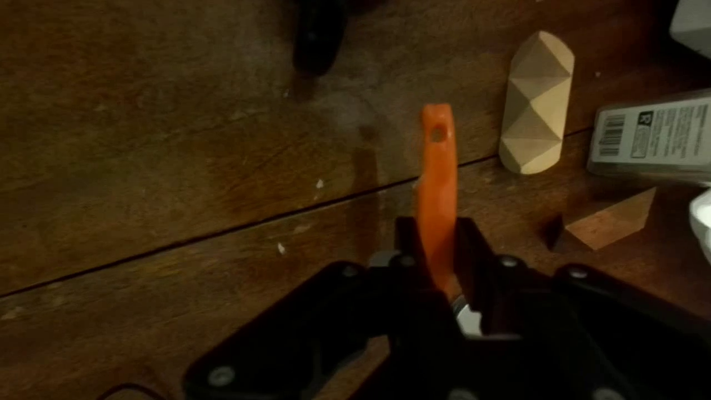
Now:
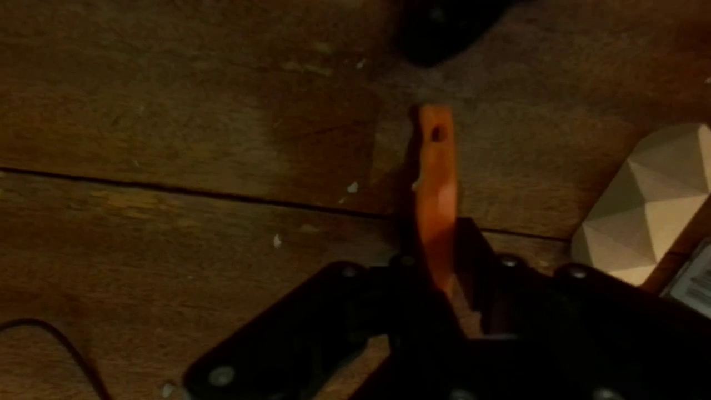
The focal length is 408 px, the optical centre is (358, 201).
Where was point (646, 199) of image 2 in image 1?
[529, 98]
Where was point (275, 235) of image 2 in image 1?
[278, 244]
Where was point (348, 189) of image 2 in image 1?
[316, 186]
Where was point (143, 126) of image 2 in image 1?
[149, 204]
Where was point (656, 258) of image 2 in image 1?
[559, 136]
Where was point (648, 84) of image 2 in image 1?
[496, 20]
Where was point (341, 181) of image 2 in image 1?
[309, 183]
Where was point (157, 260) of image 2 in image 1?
[198, 301]
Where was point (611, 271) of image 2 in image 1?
[531, 160]
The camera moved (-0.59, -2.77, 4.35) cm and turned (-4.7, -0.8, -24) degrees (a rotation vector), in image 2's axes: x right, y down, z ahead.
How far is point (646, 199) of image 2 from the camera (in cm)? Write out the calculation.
Same point in image 1: (529, 98)
Lens distortion: small
Without the rotation = (529, 98) rotated by (4.7, 0.8, 24) degrees = (573, 144)
Parallax in x = 573 - 646 = -73 px
Pixels from centre = 573 - 358 = 215 px
Depth = (focal length * move right - pixels from centre * move ahead) / parallax = (408 * (-0.59) - 215 * 4.35) / (-73) = (-240.72 - 935.25) / (-73) = -1175.97 / (-73) = 16.1 cm
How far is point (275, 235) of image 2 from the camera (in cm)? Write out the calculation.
Same point in image 1: (278, 244)
Lens distortion: small
Without the rotation = (278, 244) rotated by (4.7, 0.8, 24) degrees = (280, 176)
Parallax in y = 176 - 235 = -59 px
Pixels from centre = 176 - 201 = -25 px
Depth = (focal length * move down - pixels from centre * move ahead) / parallax = (408 * (-2.77) - (-25) * 4.35) / (-59) = (-1130.16 - (-108.75)) / (-59) = -1021.41 / (-59) = 17.3 cm
